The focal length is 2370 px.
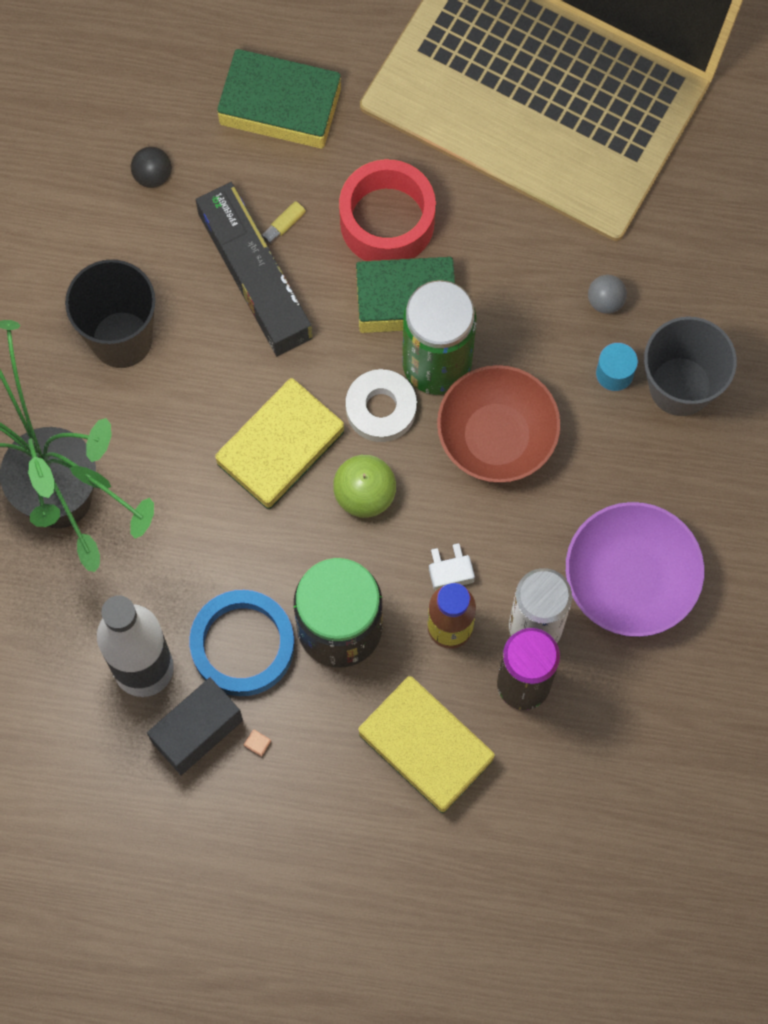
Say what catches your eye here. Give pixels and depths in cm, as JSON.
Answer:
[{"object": "bowl", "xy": [498, 423], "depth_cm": 240.3}, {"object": "jar", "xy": [338, 612], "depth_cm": 222.8}]

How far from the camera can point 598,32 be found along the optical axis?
2515mm

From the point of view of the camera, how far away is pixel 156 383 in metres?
2.419

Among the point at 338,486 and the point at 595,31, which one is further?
the point at 595,31

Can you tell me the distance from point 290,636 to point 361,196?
18.91 inches

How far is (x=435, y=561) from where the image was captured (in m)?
2.354

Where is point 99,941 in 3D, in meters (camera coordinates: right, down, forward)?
(-0.272, 0.411, 2.262)

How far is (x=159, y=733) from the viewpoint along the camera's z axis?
226.1 cm

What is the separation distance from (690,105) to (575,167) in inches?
5.58

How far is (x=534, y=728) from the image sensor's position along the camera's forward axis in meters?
2.320

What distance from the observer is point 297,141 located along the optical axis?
2.487m

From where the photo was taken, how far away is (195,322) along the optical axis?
2437 millimetres

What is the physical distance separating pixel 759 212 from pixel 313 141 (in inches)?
18.58

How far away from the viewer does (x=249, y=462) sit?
2366 millimetres

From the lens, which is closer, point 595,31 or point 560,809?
point 560,809

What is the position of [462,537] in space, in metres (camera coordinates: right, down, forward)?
(0.079, 0.026, 2.374)

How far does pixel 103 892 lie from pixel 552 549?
0.556m

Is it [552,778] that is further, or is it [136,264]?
[136,264]
